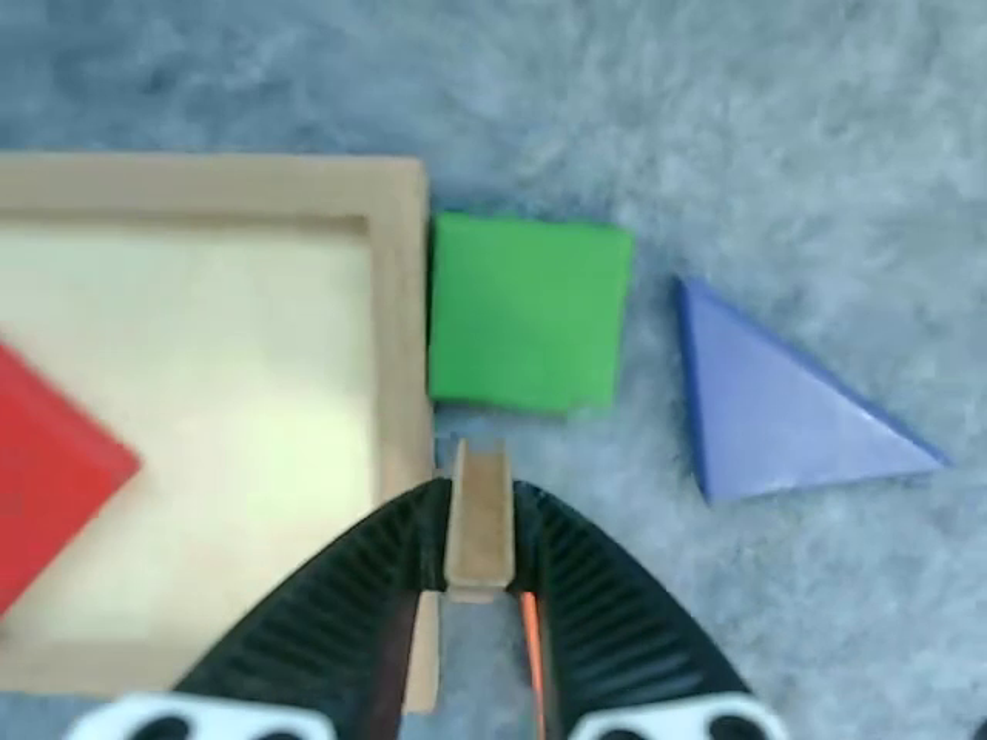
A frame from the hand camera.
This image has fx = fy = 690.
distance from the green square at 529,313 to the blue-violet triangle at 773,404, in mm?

~53 mm.

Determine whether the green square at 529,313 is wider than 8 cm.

No.

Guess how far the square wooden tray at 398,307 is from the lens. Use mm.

~129 mm.

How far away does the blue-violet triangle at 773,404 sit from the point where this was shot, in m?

~0.139 m.

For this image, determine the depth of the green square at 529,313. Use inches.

~5.1 in.

